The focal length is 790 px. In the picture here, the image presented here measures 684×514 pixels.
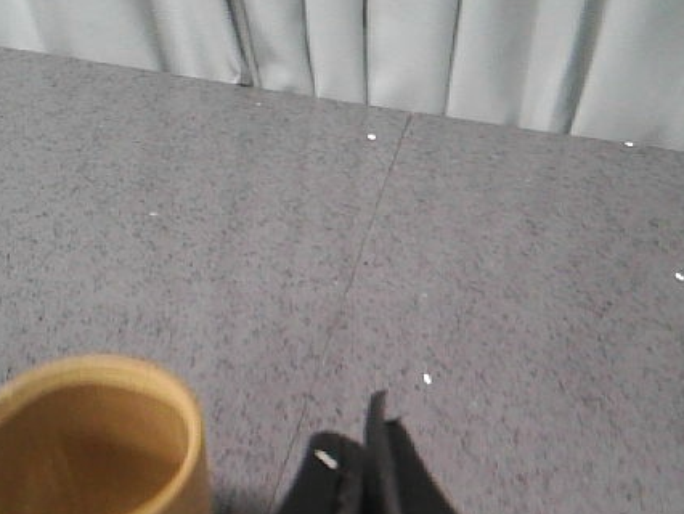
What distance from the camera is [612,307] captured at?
1.714 feet

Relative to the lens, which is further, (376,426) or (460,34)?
(460,34)

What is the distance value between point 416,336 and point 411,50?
28.0 centimetres

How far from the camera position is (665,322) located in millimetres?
513

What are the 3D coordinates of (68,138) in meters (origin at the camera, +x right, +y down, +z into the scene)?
(-0.223, -0.096, 0.650)

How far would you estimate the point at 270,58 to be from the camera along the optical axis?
0.702m

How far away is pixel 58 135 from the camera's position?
2.137 ft

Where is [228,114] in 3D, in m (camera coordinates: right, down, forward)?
(-0.098, -0.123, 0.687)

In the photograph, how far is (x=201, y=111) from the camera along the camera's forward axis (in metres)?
0.690

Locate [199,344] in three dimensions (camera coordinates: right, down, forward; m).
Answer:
(-0.087, 0.054, 0.483)

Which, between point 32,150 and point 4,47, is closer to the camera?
point 32,150

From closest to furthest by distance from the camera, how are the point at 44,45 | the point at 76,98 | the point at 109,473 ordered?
1. the point at 109,473
2. the point at 76,98
3. the point at 44,45

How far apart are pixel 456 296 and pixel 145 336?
20.2 cm

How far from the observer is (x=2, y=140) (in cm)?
64.4

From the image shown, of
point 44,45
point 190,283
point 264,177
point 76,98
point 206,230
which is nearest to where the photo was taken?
point 190,283

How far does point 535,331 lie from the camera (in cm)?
50.3

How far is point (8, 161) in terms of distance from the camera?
62.1 cm

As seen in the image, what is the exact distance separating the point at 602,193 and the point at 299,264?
0.251 meters

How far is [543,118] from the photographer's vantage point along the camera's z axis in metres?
0.682

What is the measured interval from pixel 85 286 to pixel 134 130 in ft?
0.622

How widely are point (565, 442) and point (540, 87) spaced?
0.339m

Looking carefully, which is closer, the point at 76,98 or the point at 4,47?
the point at 76,98

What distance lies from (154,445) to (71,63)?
0.532 metres
